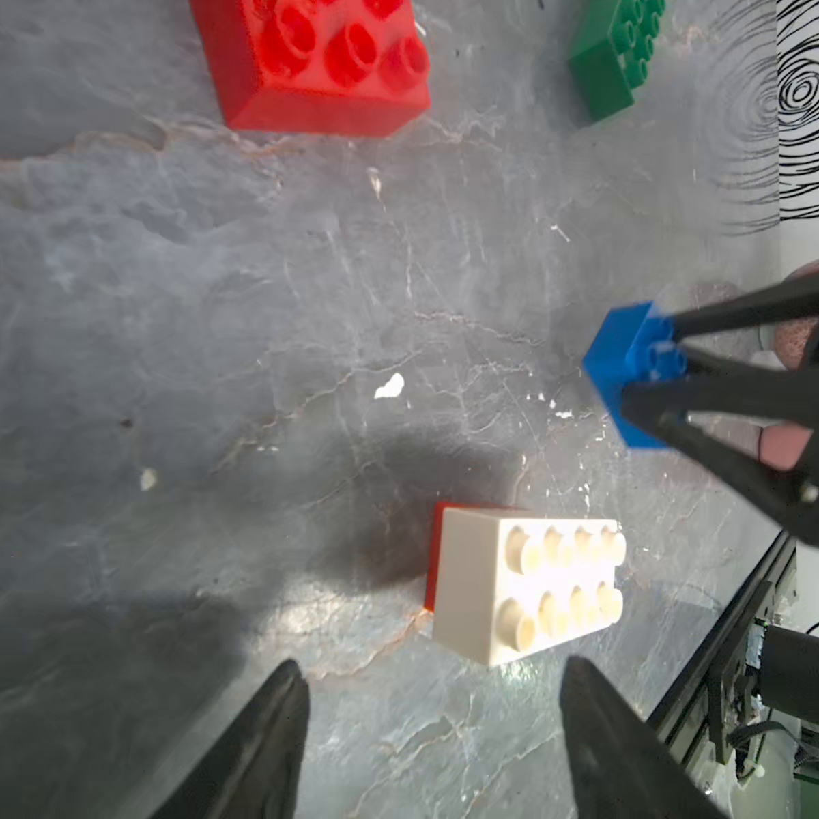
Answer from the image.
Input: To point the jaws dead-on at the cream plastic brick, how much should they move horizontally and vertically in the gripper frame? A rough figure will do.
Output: Approximately 2 cm to the right and 1 cm up.
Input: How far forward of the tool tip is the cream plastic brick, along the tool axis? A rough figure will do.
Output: 2 cm from the fingertips.
